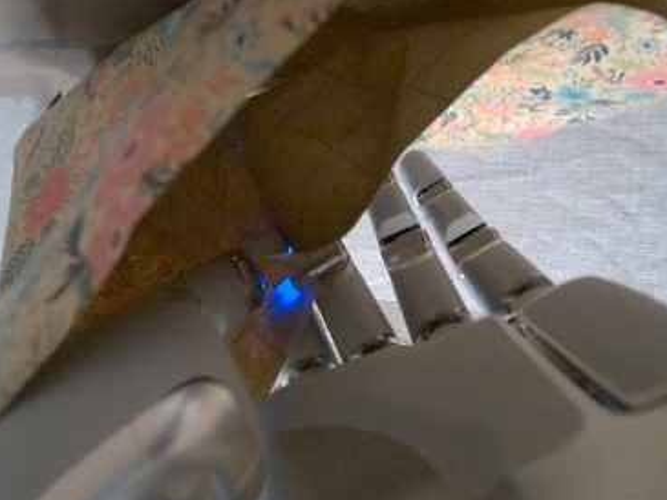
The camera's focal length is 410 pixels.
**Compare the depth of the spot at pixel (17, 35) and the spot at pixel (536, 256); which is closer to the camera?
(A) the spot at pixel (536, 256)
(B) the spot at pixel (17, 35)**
(B)

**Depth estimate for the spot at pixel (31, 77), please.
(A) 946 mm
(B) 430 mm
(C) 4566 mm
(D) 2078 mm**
(B)

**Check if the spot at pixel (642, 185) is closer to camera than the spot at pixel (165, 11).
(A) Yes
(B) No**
(B)

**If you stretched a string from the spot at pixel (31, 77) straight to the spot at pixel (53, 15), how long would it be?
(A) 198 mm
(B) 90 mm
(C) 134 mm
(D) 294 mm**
(D)

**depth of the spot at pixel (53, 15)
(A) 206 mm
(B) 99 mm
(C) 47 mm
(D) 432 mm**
(A)

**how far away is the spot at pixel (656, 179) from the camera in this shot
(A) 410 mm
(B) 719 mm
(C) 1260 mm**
(A)

